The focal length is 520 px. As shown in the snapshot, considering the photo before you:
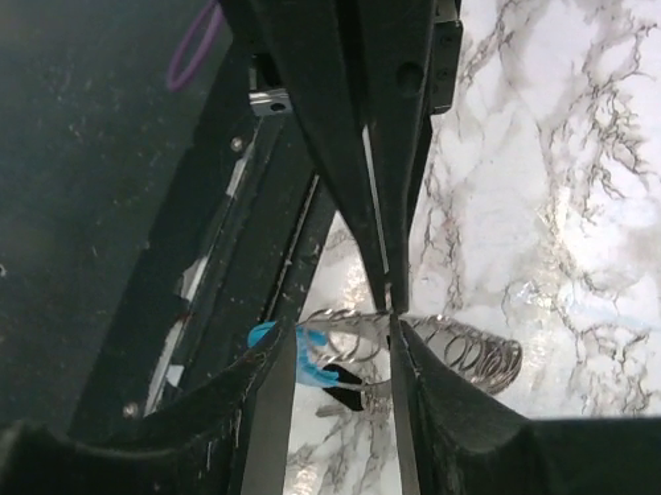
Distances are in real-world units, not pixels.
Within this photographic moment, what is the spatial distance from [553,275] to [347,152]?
0.910ft

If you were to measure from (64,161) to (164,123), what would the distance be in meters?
0.105

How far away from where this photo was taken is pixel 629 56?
1.404 ft

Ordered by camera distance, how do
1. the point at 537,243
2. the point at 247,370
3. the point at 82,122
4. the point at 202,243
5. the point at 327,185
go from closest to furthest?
the point at 247,370, the point at 327,185, the point at 537,243, the point at 202,243, the point at 82,122

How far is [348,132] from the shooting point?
15.2cm

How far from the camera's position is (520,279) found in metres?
0.380

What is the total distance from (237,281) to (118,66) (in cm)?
27.6

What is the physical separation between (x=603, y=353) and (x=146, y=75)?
48.1cm

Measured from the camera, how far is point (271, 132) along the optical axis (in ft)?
1.554

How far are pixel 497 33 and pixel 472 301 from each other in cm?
25.2

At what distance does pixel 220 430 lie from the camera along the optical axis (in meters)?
0.078

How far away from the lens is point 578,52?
440 millimetres

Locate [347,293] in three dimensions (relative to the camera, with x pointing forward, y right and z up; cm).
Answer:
(40.6, 1.3, -3.6)

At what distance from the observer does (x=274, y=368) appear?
0.118 meters

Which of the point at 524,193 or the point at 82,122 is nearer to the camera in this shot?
the point at 524,193

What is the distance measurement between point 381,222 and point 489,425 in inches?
3.90

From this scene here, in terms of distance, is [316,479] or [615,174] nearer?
[316,479]

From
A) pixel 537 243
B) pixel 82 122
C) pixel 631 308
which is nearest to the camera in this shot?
pixel 631 308

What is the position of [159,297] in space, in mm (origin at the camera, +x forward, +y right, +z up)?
(436, -141, -42)

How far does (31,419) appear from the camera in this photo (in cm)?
42.1

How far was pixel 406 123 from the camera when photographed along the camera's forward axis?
15.0 cm

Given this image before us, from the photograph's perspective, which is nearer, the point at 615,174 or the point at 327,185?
the point at 327,185

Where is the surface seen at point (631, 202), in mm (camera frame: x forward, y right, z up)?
(383, 230, 35)
